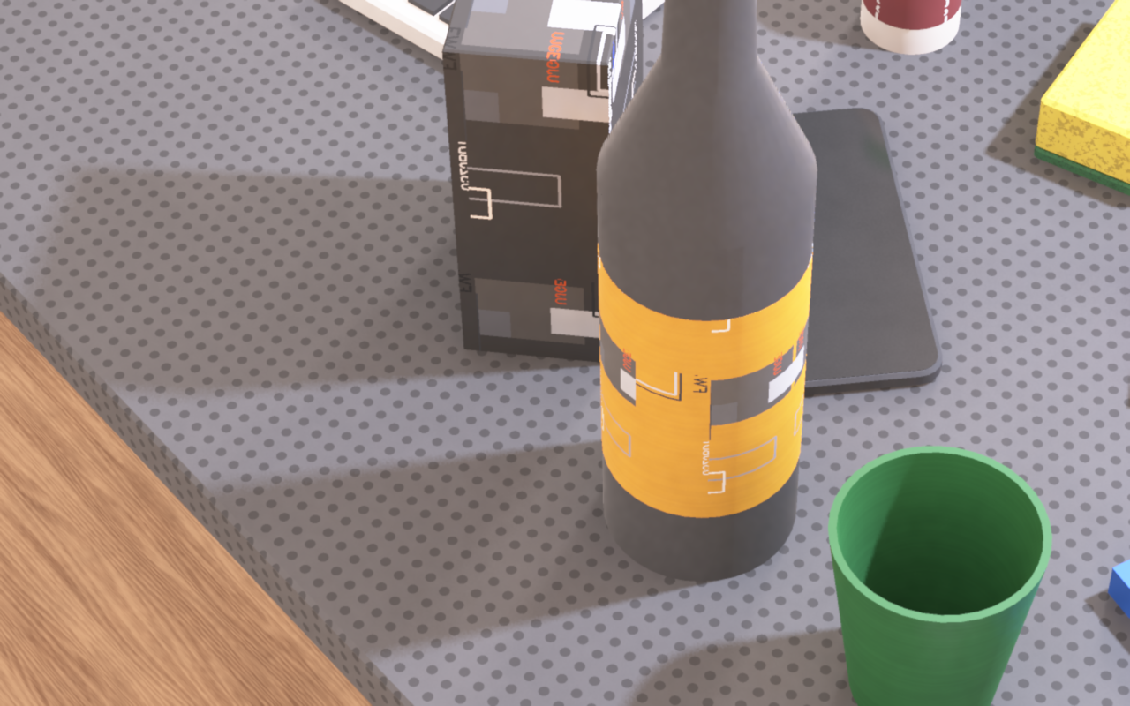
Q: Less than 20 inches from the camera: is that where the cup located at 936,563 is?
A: No.
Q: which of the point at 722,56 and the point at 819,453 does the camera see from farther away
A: The point at 819,453.
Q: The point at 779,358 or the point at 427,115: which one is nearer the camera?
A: The point at 779,358.
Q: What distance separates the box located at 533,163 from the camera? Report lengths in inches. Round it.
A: 43 inches.
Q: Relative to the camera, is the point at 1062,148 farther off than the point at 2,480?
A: No.
